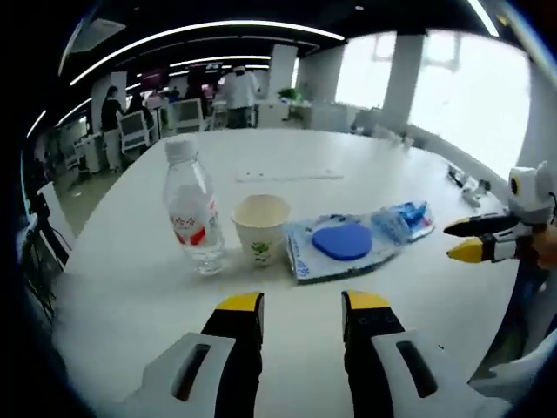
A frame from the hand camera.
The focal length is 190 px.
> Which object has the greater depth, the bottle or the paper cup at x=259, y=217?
the paper cup
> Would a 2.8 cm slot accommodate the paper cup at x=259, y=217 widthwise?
no
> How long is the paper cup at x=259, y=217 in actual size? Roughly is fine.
roughly 9 cm
